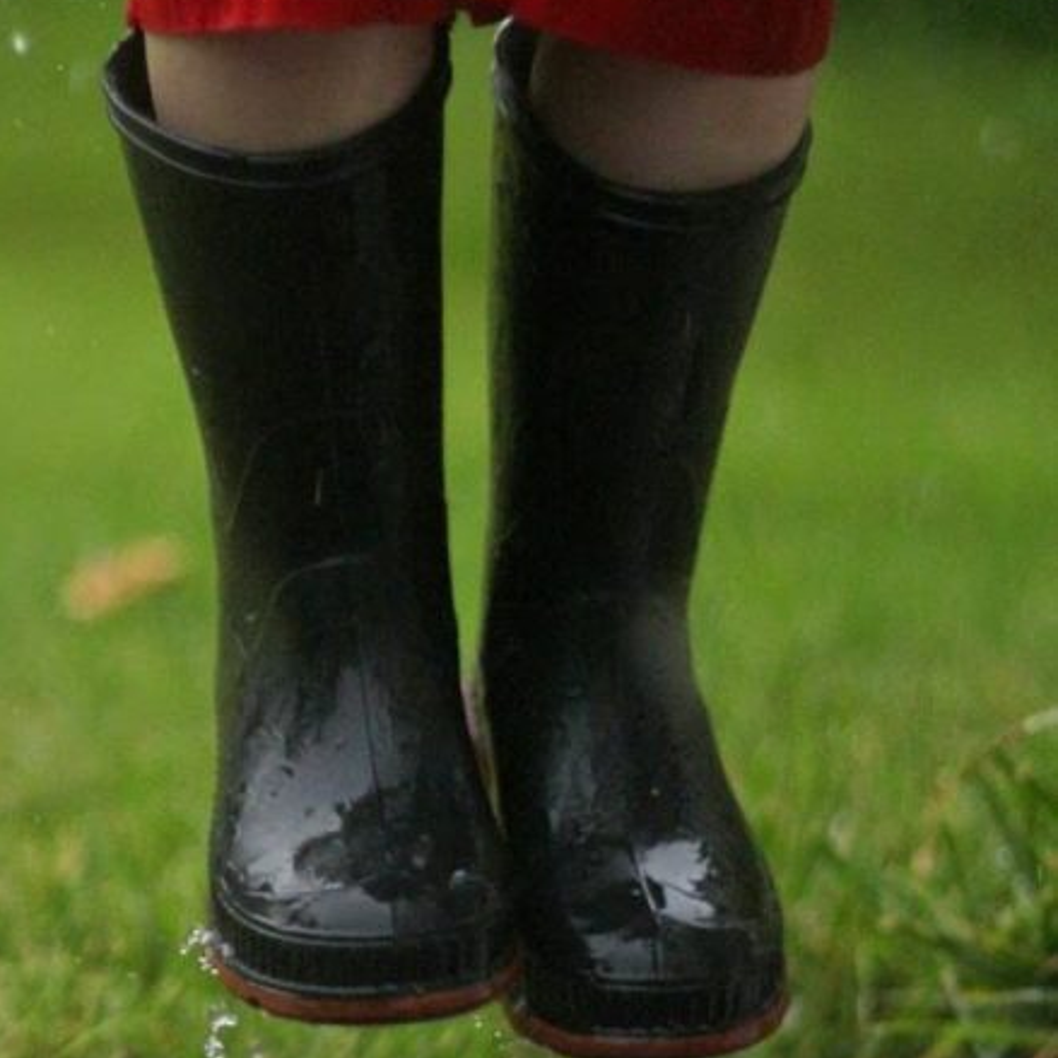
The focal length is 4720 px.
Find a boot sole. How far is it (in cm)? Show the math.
Position in the image: (362, 1001)
Opposite edges: (227, 991), (504, 998)
Span in pixels = sqrt((504 - 227)^2 + (998 - 991)^2) = 277 px
Real span ≈ 6.4 cm
Depth = focal length * real span / span in pixels = 4720 * 6.4 / 277 = 109.1 cm
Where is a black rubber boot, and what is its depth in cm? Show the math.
Position in the image: (615, 598)
Opposite edges: (526, 34), (637, 1056)
Span in pixels = sqrt((637 - 526)^2 + (1056 - 34)^2) = 1028 px
Real span ≈ 24.9 cm
Depth = focal length * real span / span in pixels = 4720 * 24.9 / 1028 = 114.3 cm
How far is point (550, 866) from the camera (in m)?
1.128
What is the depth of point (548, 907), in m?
1.124
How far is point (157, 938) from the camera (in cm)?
142.2
